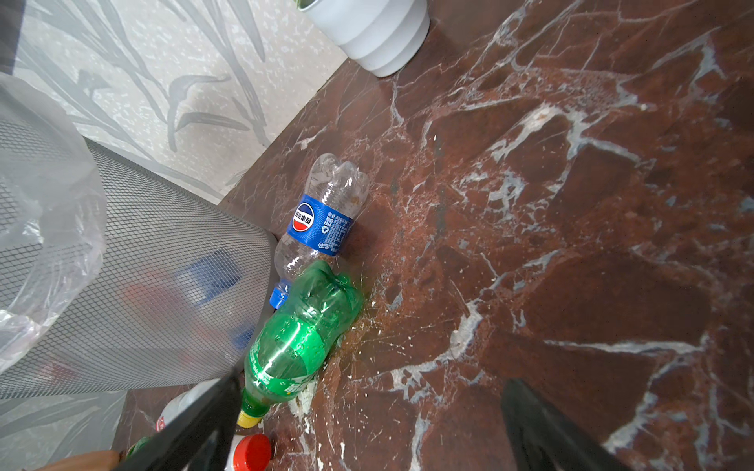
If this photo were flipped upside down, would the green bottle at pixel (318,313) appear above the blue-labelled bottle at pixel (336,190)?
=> Yes
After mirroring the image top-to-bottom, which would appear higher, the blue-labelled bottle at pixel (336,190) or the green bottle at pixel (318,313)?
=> The green bottle
